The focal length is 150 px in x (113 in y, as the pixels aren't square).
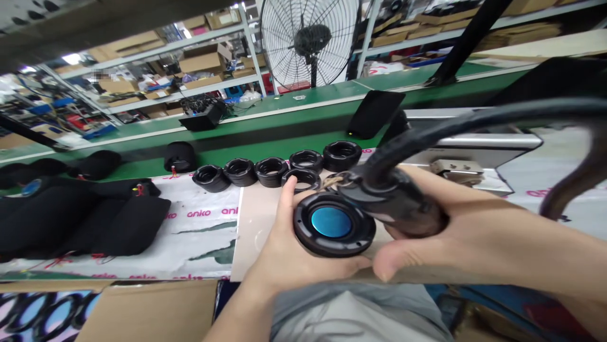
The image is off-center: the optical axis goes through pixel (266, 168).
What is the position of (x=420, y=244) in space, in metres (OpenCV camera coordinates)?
(0.109, 0.071, 0.105)

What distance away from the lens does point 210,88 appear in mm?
1672

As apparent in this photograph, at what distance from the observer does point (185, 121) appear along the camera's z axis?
2.271 feet

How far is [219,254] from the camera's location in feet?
0.956

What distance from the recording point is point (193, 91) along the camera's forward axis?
1.711m

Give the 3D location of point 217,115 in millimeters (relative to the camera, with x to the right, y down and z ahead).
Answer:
(-239, -344, 716)

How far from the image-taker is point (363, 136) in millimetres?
419

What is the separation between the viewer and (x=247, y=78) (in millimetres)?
1539

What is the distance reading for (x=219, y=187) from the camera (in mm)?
392

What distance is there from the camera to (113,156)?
0.590 metres

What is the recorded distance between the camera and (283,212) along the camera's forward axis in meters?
0.170
